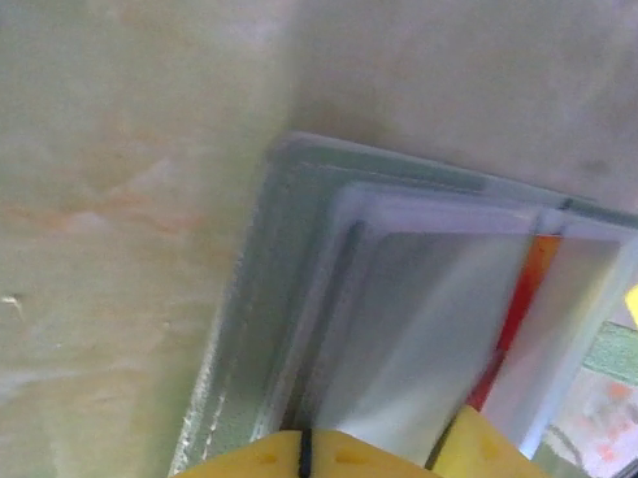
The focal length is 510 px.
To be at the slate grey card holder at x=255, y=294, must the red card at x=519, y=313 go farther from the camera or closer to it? closer
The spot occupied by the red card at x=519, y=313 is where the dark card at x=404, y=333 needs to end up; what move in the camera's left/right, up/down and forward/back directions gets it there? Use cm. right 4.0, up 0.1, forward 3.4
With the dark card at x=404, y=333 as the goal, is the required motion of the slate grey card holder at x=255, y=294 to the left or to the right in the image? right
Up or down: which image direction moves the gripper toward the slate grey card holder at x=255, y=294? up
